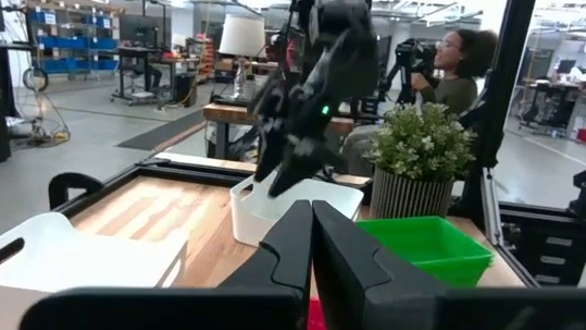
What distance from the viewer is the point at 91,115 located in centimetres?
457.1

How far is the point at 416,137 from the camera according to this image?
572 mm

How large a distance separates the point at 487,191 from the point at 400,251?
0.914 feet

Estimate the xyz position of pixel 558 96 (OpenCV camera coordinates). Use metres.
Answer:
(3.472, -0.898, 4.631)

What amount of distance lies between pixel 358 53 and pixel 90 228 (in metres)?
0.499

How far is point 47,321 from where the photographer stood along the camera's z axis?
34 mm

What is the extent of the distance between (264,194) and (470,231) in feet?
1.314

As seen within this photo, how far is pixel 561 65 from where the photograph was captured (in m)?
4.528

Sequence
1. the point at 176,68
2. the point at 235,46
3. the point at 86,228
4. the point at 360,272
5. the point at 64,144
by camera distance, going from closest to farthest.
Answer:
1. the point at 360,272
2. the point at 86,228
3. the point at 235,46
4. the point at 64,144
5. the point at 176,68

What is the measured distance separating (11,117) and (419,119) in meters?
4.421

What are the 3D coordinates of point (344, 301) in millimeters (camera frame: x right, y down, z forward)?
(10, 28, 73)

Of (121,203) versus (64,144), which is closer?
(121,203)

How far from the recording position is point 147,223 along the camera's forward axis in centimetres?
60.5

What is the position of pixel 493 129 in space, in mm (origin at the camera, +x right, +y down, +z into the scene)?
(386, -70, 684)

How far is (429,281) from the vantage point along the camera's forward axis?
0.062 metres

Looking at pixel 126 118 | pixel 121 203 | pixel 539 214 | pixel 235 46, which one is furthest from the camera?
pixel 126 118

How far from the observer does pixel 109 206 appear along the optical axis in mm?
654

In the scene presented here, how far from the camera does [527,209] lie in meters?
0.771

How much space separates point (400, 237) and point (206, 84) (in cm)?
544.3

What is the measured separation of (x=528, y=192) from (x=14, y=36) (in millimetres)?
5374

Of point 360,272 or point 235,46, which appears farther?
point 235,46

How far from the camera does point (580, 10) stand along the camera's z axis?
4326mm

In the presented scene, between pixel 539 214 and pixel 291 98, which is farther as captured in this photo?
pixel 539 214
